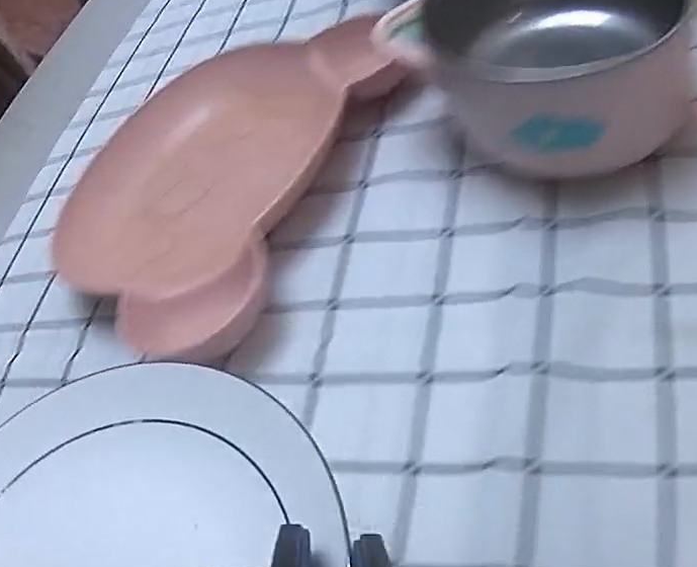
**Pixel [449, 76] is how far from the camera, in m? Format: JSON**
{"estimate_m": 0.300}

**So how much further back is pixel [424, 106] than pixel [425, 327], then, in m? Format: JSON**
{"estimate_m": 0.094}

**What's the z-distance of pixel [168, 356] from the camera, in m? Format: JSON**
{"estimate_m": 0.305}

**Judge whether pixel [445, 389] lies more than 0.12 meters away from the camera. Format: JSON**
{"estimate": true}

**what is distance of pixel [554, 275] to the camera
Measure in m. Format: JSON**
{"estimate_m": 0.300}

